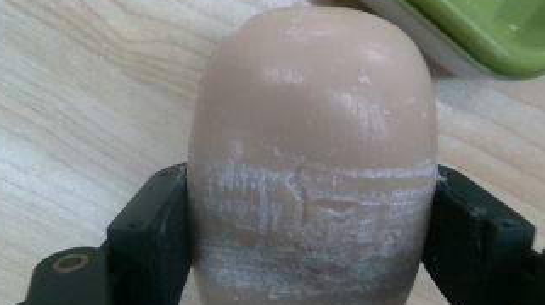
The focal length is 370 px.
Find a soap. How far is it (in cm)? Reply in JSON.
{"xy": [311, 177], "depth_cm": 6.9}
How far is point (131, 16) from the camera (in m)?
0.122
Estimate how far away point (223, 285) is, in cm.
8.1
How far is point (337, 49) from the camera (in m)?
0.067
